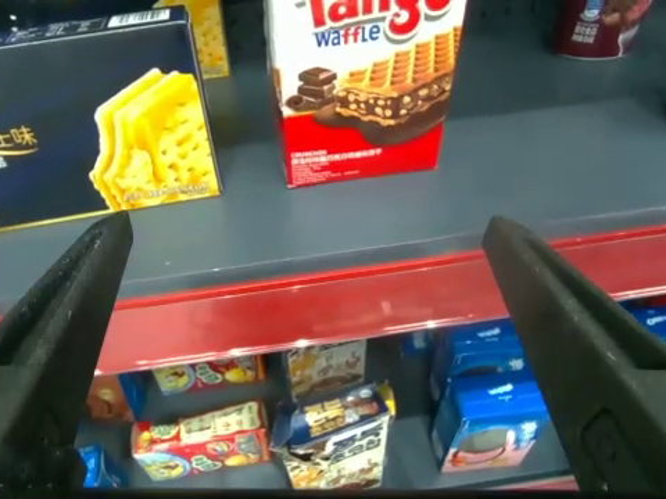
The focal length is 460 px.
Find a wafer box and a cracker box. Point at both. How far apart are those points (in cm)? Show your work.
Wafer box: at (362, 83), depth: about 24.5 cm
Cracker box: at (50, 132), depth: about 24.4 cm
Gap in the image plane: about 17.0 cm
Depth gap = 24.5 - 24.4 = 0.1 cm
Straight-line distance = sqrt(gap in the image plane^2 + depth gap^2) = sqrt(17.0^2 + 0.1^2) = 17.0 cm
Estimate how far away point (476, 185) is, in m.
0.28
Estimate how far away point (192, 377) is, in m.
0.65
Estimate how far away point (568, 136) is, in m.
0.31
